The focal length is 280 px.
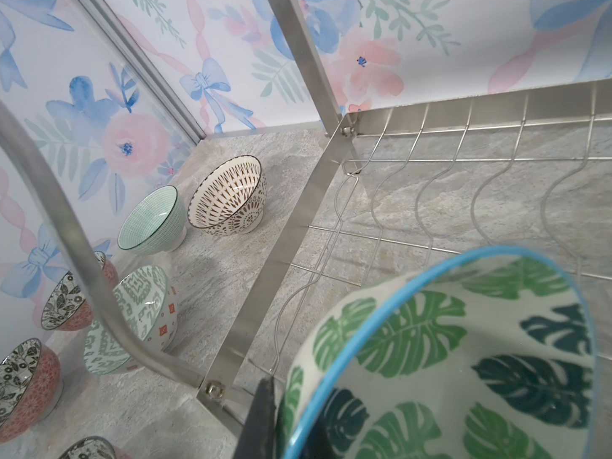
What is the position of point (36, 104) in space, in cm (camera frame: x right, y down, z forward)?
(-46.6, -20.3, 45.5)

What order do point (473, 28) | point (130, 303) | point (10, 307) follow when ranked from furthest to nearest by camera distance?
1. point (10, 307)
2. point (130, 303)
3. point (473, 28)

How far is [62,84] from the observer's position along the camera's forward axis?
1.583ft

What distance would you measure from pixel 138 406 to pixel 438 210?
14.35 inches

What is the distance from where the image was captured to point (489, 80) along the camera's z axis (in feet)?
1.111

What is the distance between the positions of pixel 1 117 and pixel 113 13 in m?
0.580

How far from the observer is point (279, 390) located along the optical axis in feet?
0.782

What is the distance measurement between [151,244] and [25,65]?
0.380 metres

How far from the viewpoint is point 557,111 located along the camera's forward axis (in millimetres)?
228

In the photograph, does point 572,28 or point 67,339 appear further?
point 67,339

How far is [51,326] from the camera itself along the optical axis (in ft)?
1.202

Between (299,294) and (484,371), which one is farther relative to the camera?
(299,294)

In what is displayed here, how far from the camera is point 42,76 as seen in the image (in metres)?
0.459

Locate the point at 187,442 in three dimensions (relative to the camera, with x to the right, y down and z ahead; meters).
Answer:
(-0.109, 0.182, 0.248)

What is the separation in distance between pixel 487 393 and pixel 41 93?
693 mm

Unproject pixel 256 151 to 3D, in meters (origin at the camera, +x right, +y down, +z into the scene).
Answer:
(-0.091, -0.128, 0.494)

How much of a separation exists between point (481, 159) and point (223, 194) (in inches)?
12.21

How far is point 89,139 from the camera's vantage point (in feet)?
1.721

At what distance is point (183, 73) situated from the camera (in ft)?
1.824

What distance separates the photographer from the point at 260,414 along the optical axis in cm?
7.2

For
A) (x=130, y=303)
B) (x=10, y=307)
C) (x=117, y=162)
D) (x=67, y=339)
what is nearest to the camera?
(x=130, y=303)

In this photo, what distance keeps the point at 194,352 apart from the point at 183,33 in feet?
1.595

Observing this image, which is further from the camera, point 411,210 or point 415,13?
point 415,13
